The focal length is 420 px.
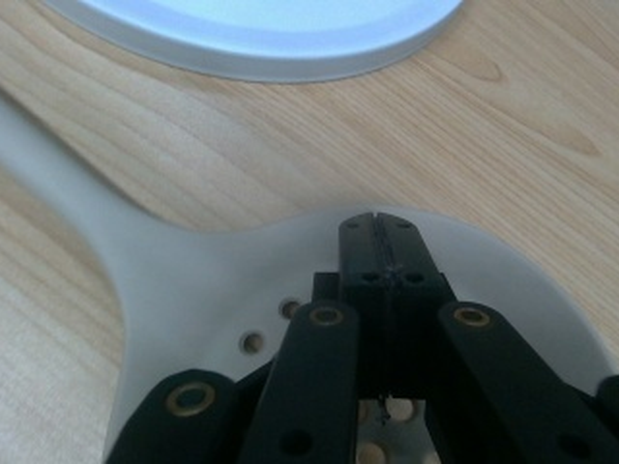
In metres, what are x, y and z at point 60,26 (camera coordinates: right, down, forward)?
(-0.078, -0.065, 0.137)

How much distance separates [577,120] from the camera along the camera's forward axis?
17.2cm

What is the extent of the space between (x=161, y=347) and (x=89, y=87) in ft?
0.288

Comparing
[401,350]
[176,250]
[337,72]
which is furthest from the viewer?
[337,72]

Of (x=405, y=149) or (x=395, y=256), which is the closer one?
(x=395, y=256)

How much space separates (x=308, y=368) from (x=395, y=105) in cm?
12.0

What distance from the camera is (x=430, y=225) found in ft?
0.440

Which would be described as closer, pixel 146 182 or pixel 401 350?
pixel 401 350

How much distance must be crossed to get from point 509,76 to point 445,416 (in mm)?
153

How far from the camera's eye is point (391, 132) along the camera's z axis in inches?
5.93

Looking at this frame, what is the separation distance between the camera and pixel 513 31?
0.181 meters

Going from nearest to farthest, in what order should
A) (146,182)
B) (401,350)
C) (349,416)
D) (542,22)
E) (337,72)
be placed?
(349,416)
(401,350)
(146,182)
(337,72)
(542,22)

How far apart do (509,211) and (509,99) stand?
51 mm

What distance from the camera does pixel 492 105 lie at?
0.165 meters

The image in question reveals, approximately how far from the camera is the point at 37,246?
0.116 meters

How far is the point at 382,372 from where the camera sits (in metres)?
0.080

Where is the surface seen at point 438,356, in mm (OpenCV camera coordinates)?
(22, 22, 71)

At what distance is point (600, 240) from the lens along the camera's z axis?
0.511 ft

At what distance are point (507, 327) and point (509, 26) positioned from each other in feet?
0.547

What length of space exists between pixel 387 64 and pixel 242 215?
82 mm

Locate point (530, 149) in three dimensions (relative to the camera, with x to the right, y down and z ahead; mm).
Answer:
(88, -33, 162)

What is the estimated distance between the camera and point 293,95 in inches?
5.77

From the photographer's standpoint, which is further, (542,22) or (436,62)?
(542,22)
